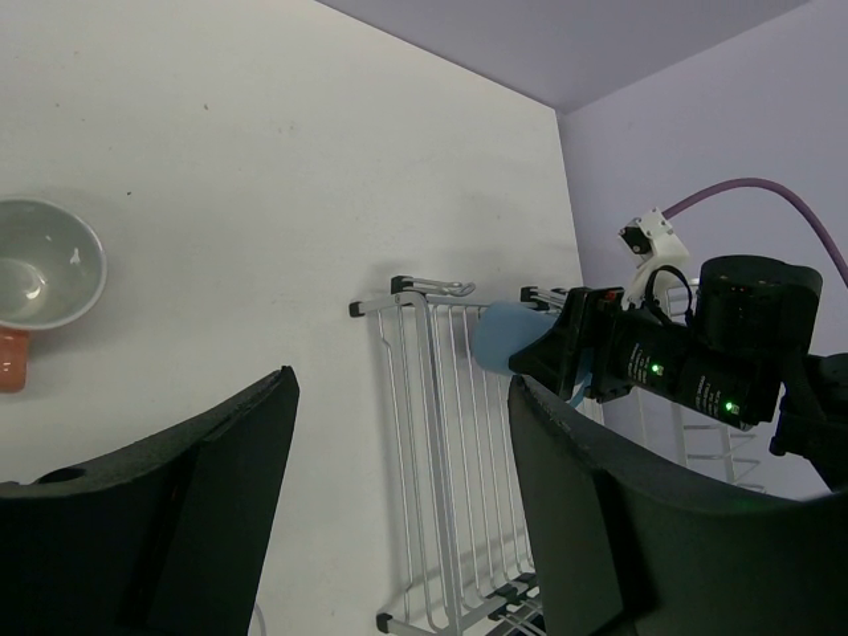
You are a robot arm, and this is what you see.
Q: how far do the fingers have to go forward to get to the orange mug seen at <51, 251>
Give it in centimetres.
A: 14.2 cm
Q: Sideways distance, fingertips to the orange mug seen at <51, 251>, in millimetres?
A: left 217 mm
